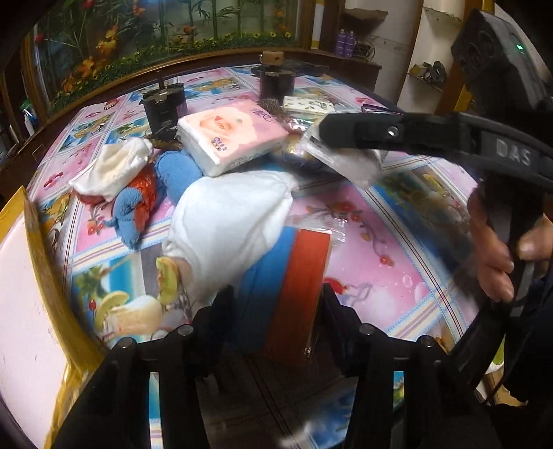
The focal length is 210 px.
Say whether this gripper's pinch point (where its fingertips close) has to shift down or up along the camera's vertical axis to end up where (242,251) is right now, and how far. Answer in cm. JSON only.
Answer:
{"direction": "up", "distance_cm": 2.5}

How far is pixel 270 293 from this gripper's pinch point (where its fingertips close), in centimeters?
2.4

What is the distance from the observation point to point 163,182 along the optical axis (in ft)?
0.452

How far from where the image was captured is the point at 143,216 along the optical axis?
0.143m

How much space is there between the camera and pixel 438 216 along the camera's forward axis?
18.2 cm

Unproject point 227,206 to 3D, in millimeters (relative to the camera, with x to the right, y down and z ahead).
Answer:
(-28, -15, 119)

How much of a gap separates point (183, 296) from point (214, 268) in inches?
1.42

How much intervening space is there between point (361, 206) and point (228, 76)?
0.479 metres

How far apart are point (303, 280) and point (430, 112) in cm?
144.7

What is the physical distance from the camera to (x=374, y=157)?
0.101m

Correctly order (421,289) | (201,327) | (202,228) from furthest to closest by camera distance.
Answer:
(421,289) → (202,228) → (201,327)

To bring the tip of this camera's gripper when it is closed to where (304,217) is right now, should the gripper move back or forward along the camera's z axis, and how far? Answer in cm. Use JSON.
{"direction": "forward", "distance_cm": 3.8}

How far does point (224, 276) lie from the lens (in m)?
0.114

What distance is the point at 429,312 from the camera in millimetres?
123

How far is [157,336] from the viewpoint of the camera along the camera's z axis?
10.8cm

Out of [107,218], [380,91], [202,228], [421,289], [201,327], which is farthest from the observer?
[380,91]

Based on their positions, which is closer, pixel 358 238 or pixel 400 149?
pixel 400 149

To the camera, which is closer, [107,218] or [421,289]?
[421,289]

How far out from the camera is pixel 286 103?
0.823ft

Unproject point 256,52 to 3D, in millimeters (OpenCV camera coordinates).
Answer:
(-117, -1100, 942)

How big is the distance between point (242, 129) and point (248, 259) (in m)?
0.099

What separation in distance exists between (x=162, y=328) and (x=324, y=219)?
0.144 metres

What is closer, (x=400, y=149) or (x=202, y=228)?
(x=400, y=149)

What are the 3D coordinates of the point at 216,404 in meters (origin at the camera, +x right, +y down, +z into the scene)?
(-0.034, 0.097, 0.088)

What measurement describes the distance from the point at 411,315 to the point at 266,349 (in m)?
0.107

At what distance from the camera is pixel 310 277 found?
11.2 cm

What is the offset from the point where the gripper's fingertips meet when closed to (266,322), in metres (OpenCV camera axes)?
(-0.005, 0.009, -0.032)
